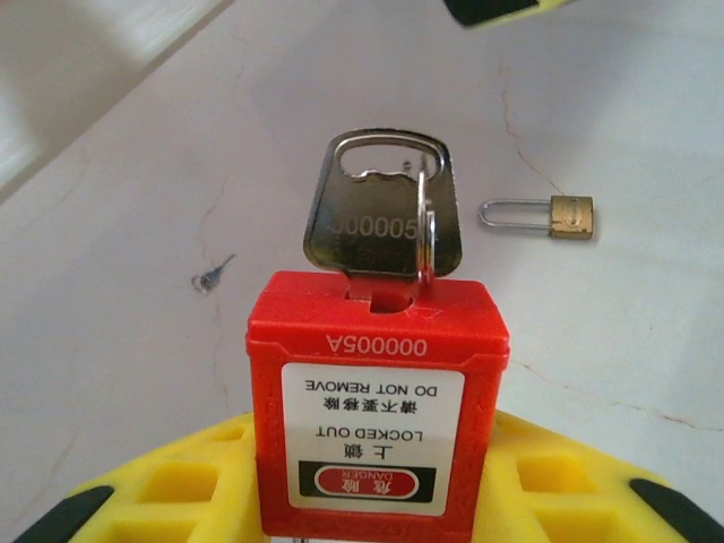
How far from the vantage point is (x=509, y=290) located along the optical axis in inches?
11.17

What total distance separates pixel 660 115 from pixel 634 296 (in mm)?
159

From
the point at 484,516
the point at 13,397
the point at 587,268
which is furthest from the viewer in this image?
the point at 13,397

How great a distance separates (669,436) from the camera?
22.4cm

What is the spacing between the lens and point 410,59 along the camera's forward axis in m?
0.429

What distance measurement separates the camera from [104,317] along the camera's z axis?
1.126ft

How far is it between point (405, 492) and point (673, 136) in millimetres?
354

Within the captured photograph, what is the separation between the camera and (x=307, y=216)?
352 millimetres

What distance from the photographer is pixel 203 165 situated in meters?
0.412

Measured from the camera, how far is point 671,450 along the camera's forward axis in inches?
8.67

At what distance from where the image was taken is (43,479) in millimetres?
284

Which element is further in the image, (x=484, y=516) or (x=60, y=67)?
(x=60, y=67)

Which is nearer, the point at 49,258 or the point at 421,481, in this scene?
the point at 421,481

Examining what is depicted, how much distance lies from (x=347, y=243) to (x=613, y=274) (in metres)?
0.257

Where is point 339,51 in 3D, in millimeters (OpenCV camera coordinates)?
(-24, -229, 461)

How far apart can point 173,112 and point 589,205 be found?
411 mm

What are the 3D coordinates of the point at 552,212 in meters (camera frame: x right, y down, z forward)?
(0.126, -0.039, 0.295)
